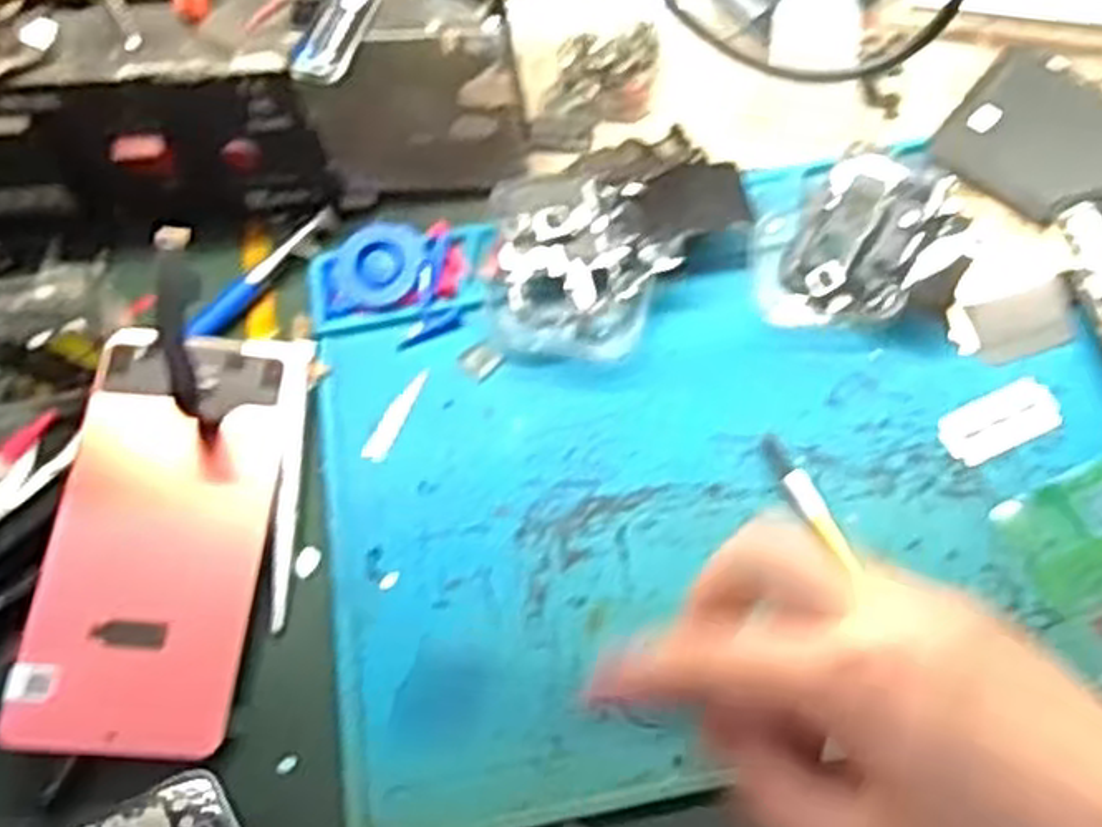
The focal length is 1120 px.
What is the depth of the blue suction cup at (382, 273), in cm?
45.5
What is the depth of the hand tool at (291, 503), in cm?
42.2
